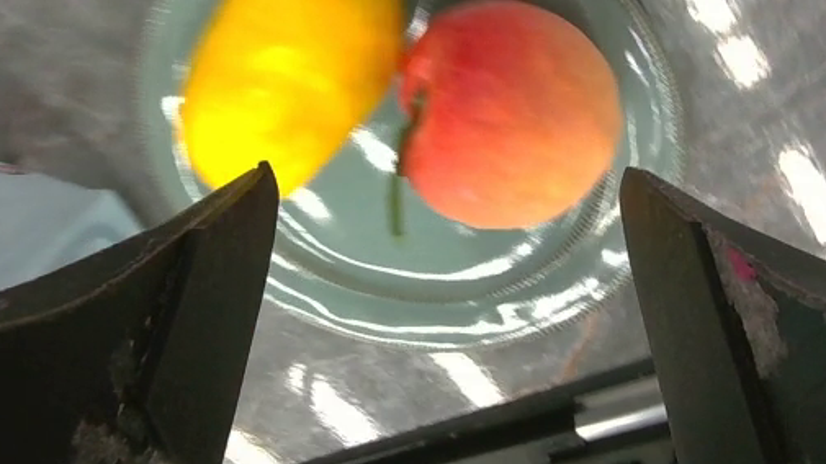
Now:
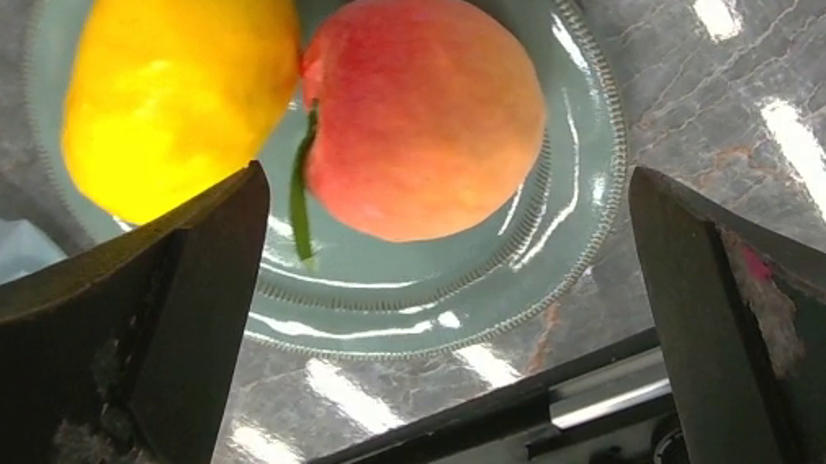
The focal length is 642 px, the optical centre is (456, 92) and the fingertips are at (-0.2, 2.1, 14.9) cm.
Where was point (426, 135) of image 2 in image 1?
[526, 129]
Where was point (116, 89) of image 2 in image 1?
[242, 67]
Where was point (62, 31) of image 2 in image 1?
[182, 14]
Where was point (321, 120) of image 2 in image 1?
[429, 109]
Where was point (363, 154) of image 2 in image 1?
[469, 142]
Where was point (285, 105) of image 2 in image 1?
[382, 96]
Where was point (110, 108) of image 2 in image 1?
[233, 85]
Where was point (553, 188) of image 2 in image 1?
[611, 198]
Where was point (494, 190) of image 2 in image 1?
[576, 186]
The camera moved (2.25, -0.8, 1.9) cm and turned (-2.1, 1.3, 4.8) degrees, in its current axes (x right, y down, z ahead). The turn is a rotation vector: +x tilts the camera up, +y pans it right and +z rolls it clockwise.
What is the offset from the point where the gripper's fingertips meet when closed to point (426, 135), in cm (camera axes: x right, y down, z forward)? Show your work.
Match in image 1: (526, 129)
Lens distortion: small
Corrected for the turn = (526, 129) rotated by (2.1, -1.3, -4.8) degrees = (513, 100)
Shift in x = 513 - 426 = 87 px
Pixels from centre = 513 - 456 = 57 px
Depth = (focal length * move right - pixels from centre * move ahead) / shift = (642 * 2.25 - 57 * 1.9) / 87 = (1444.5 - 108.3) / 87 = 1336.2 / 87 = 15.4 cm
Right of the camera = (x - centre x) * depth / focal length = (426 - 456) * 15.4 / 642 = -0.7 cm
Down from the camera = (y - centre y) * depth / focal length = (135 - 92) * 15.4 / 642 = 1.0 cm
From the fingertips = (right, down, depth) - fingertips = (-0.7, 1.0, 15.4) - (-0.2, 2.1, 14.9) = (-0.5, -1.1, 0.5) cm
If I closed now, would that point be between the fingertips? maybe
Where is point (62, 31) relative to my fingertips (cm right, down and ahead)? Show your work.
Match in image 1: (182, 14)
Lens distortion: small
Corrected for the turn = (182, 14) rotated by (2.1, -1.3, -4.8) degrees = (157, 13)
Shift in x = 157 - 62 = 95 px
Pixels from centre = 157 - 456 = -299 px
Depth = (focal length * move right - pixels from centre * move ahead) / shift = (642 * 2.25 - (-299) * 1.9) / 95 = (1444.5 - (-568.1)) / 95 = 2012.6 / 95 = 21.2 cm
Right of the camera ~ -13.2 cm
Down from the camera ~ -2.0 cm
From the fingertips = (right, down, depth) - fingertips = (-13.2, -2.0, 21.2) - (-0.2, 2.1, 14.9) = (-13.0, -4.1, 6.3) cm
If I closed now, would that point be between the fingertips? no
